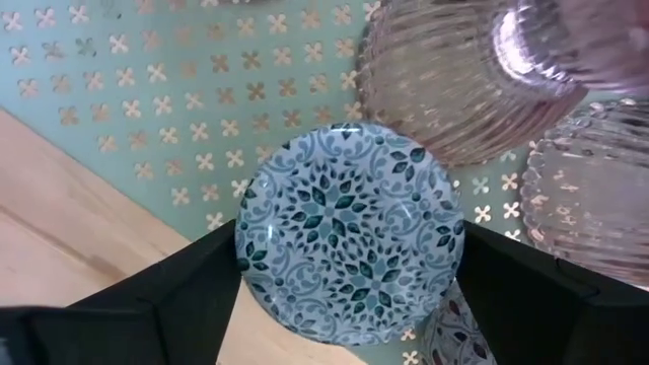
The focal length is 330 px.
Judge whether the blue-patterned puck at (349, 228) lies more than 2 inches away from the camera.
Yes
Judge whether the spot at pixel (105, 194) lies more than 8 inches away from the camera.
Yes
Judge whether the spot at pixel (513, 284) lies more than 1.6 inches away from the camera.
Yes
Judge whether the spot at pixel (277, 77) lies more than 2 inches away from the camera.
Yes
